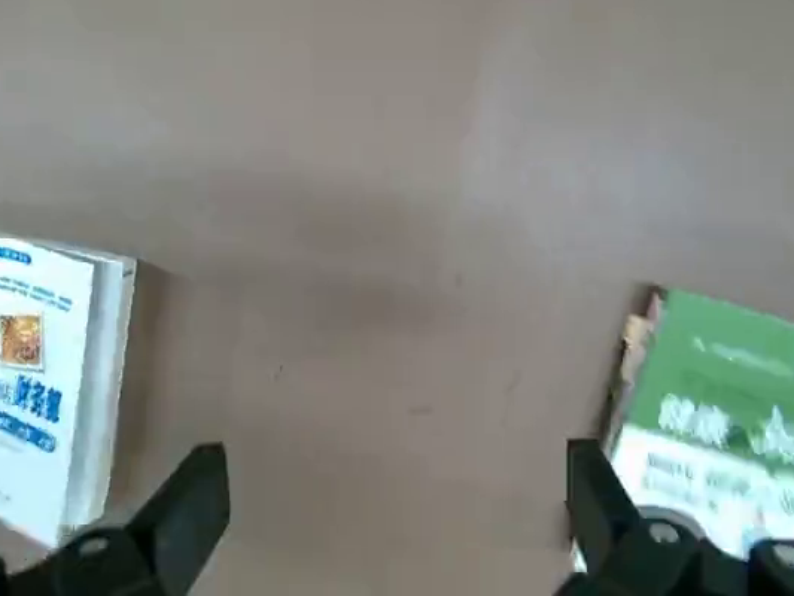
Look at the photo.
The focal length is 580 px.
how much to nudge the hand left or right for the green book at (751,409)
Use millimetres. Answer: Right by 253 millimetres
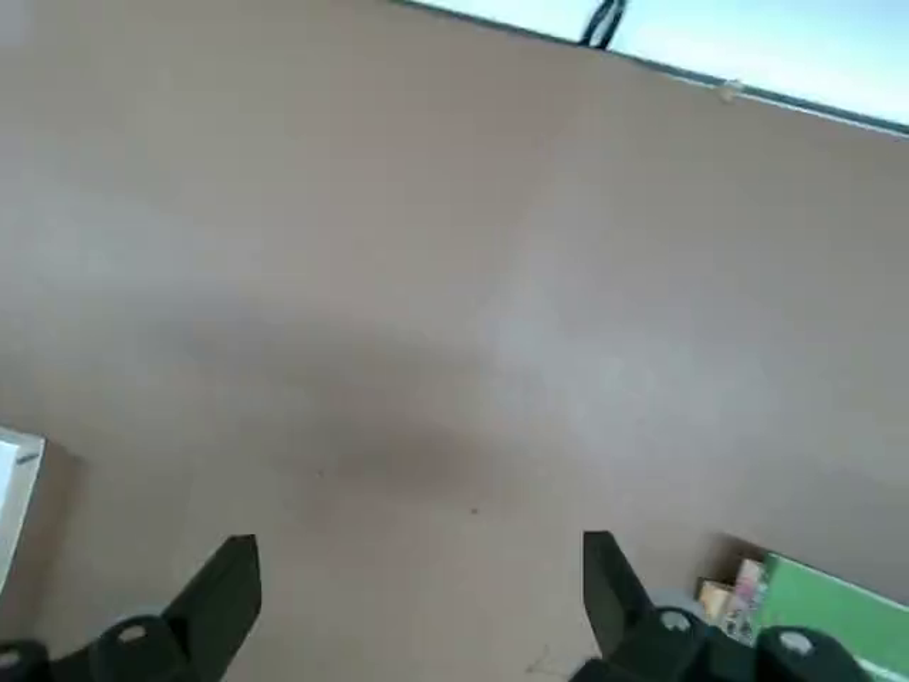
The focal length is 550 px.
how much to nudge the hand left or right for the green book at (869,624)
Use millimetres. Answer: Right by 229 millimetres
